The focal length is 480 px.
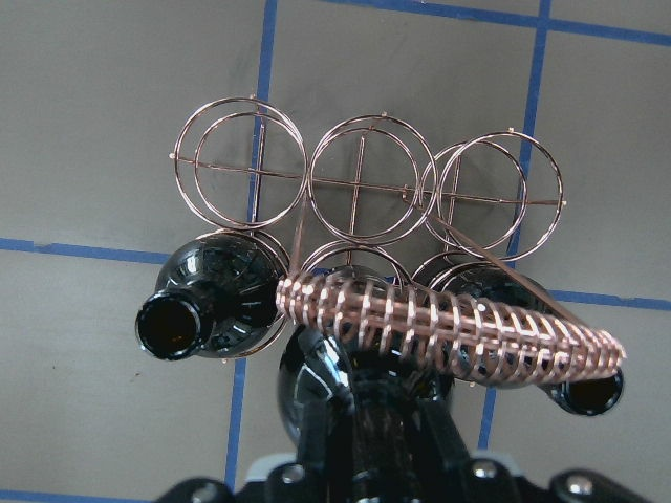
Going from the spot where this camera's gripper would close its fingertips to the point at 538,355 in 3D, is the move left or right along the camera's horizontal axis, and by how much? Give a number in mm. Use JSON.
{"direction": "right", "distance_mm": 38}

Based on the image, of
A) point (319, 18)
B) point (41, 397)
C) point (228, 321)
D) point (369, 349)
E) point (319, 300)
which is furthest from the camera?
point (41, 397)

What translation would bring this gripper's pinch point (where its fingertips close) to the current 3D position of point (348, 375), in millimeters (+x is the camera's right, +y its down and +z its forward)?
(-8, -16, 8)

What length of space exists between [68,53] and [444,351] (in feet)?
1.409

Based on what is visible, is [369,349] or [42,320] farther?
[42,320]

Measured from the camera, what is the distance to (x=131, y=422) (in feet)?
1.473

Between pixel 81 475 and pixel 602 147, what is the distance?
1.868 ft

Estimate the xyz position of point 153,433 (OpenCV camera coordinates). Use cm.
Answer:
(-17.6, 17.3, 45.1)

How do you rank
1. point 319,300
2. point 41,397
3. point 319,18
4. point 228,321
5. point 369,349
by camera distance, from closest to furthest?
point 319,300
point 369,349
point 228,321
point 319,18
point 41,397

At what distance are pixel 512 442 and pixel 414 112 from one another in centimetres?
32.7

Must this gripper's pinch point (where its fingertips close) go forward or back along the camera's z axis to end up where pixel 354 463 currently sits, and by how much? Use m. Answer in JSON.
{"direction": "back", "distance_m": 0.039}

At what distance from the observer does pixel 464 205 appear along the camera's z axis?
1.436 feet

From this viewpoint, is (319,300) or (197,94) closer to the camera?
(319,300)

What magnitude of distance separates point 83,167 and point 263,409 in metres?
0.270

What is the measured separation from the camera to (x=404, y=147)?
0.393 m

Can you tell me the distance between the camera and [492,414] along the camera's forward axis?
46.3 centimetres

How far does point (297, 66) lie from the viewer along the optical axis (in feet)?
1.368

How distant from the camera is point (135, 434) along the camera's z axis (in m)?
0.451

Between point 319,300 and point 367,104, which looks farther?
point 367,104

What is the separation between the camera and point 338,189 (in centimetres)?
43.1

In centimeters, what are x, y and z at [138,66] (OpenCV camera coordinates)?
(-17.3, -15.5, 41.1)

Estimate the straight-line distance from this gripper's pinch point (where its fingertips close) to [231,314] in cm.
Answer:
10.7

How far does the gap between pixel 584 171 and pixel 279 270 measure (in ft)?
1.000

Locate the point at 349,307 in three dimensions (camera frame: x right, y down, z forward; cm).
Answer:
(0.2, 1.5, 12.0)

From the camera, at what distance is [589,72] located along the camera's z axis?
16.86 inches

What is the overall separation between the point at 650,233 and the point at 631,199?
0.037 metres

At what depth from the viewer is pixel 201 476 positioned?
47.2 centimetres
